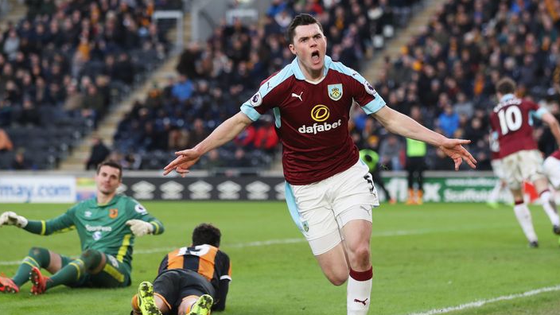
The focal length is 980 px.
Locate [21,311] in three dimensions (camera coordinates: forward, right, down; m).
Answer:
(8.93, -2.36, 1.40)

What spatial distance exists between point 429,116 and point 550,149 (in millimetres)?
3677

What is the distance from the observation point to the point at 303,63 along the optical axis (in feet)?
25.3

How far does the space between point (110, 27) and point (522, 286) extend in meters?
27.4

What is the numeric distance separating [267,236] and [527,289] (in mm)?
7367

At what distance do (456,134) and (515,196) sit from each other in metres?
12.2

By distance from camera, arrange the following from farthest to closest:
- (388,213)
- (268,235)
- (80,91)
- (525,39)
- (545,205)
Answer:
(80,91)
(525,39)
(388,213)
(268,235)
(545,205)

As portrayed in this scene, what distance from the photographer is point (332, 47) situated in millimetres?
31896

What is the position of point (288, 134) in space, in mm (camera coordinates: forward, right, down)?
(7927, 67, -183)

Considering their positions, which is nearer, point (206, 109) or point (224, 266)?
point (224, 266)

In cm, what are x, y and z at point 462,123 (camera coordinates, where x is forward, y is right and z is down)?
(2743, 508, -94)

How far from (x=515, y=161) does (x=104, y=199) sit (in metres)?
6.84

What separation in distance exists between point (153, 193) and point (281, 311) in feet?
64.6

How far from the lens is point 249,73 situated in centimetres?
3212

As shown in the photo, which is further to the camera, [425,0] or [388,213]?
[425,0]

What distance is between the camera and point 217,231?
9541 mm

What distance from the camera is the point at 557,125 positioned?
45.3 feet

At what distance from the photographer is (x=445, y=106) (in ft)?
91.8

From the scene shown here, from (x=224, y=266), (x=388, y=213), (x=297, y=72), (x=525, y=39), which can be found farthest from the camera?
(x=525, y=39)

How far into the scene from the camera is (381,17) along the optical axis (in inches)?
1319

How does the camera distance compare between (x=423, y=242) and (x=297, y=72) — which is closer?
(x=297, y=72)

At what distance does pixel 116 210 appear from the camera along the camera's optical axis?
10.6 m

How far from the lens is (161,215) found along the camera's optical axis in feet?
73.1
